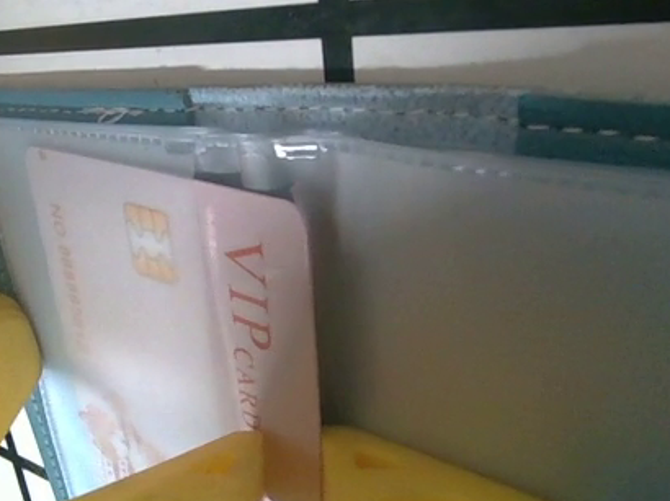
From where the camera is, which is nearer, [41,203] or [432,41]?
[432,41]

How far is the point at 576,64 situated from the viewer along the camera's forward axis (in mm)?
62

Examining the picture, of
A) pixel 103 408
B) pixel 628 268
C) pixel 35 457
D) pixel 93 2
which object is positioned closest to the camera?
pixel 628 268

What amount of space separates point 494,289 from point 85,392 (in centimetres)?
8.3

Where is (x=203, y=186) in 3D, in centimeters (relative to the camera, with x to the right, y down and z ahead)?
(-1.7, -0.8, 8.3)

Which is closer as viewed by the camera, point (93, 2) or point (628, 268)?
point (628, 268)

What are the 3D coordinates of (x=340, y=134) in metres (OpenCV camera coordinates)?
(0.001, -0.013, 0.073)

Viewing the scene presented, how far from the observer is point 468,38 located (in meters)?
0.066

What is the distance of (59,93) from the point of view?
0.319 ft

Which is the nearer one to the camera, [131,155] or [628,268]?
[628,268]

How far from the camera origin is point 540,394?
0.240 feet

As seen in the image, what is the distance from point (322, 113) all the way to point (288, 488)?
0.176ft

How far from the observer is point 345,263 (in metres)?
0.079

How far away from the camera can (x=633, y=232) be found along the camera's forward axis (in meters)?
0.063

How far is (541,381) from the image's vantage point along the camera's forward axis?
0.238 ft

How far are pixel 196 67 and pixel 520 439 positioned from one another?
6.1 cm

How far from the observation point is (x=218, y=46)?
0.080 m

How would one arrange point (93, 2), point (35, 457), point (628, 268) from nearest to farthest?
point (628, 268), point (93, 2), point (35, 457)

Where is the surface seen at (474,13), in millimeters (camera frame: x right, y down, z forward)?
(14, -24, 64)

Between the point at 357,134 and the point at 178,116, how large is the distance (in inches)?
1.05

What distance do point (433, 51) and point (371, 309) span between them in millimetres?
31

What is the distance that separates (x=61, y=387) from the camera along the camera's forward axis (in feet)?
0.405

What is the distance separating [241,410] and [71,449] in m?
0.058
